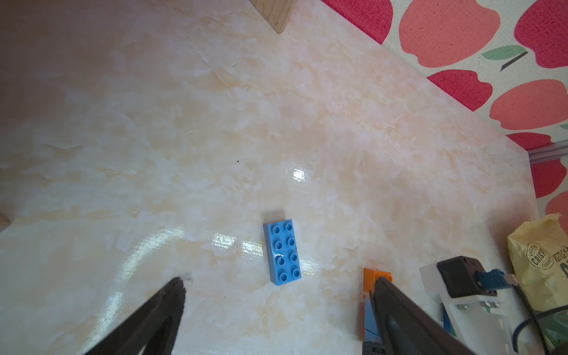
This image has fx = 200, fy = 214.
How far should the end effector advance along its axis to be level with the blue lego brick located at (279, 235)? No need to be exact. Along the tool axis, the blue lego brick located at (279, 235) sits beyond the tool tip by 11 cm.
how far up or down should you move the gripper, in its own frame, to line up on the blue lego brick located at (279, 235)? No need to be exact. The TCP, moving up or down in the tool frame to center on the blue lego brick located at (279, 235), needs to go 8 cm down.
